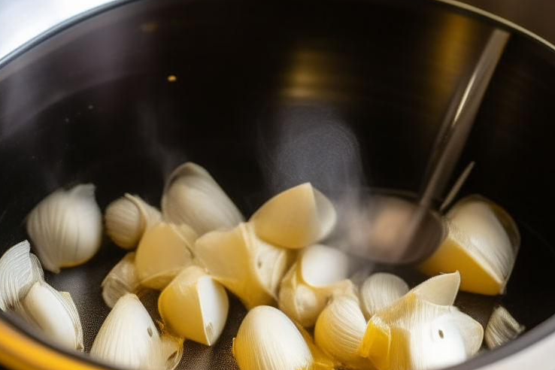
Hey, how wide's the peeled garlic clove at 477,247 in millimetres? 20 mm
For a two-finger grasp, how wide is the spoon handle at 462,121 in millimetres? 8 mm
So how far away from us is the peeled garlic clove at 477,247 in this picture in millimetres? 380 mm
